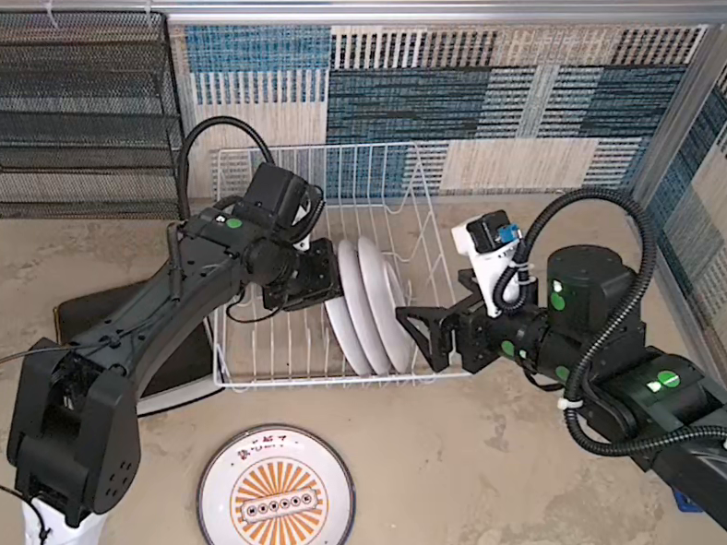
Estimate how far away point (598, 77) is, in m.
1.09
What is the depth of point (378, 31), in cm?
102.2
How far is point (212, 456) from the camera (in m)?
0.91
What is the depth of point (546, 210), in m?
0.61
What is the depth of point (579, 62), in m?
1.07
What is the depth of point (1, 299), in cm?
111.2
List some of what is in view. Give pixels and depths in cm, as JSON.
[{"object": "black mesh shelf rack", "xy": [17, 101], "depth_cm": 109.7}]
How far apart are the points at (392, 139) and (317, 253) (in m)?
0.43
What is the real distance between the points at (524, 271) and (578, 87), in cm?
60.8
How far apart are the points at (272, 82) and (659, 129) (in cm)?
64.0
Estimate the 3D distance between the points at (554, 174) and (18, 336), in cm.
93.6
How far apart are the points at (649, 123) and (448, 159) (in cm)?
32.6
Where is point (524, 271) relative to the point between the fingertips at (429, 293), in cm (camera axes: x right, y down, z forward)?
6.0, -2.4, -12.1
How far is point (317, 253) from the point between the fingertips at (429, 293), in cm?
14.5
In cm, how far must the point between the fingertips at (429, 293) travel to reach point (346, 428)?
28.5
